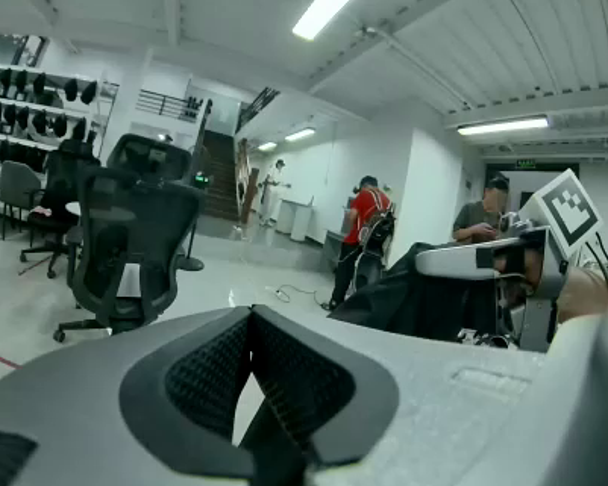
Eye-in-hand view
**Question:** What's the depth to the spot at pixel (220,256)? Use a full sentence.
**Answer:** The distance from the camera to the spot at pixel (220,256) is 312 cm.

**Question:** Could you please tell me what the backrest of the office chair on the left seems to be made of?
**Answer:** It seems to be made of black mesh fabric on a plastic frame.

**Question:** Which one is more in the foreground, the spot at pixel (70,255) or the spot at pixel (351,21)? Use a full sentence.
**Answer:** When the spot at pixel (70,255) and the spot at pixel (351,21) are compared by distance to the camera, the closer is the spot at pixel (70,255).

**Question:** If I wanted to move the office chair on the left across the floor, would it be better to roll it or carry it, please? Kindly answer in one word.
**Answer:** Roll

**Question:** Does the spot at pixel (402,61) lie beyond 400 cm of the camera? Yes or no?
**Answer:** No

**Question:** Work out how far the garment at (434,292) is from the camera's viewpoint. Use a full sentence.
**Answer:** Measured from the camera, the garment at (434,292) is 23 cm away.

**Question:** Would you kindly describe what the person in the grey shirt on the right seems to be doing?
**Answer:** They seem to be standing and handling something with their hands near the equipment.

